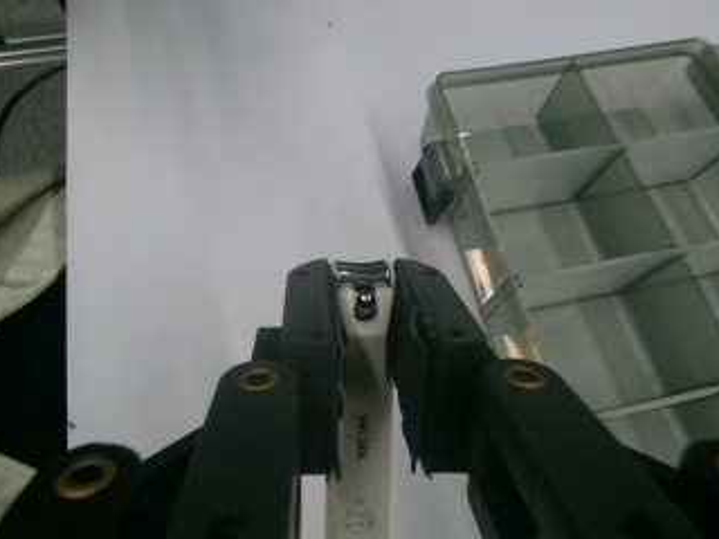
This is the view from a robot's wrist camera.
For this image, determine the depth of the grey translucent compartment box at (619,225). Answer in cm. 21.6 centimeters.
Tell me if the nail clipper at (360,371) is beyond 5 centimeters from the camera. Yes.
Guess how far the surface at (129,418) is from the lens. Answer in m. 0.182 meters.
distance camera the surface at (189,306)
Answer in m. 0.202 meters.
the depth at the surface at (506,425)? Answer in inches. 2.5 inches.
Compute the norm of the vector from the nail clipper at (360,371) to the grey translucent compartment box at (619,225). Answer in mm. 167 millimeters.
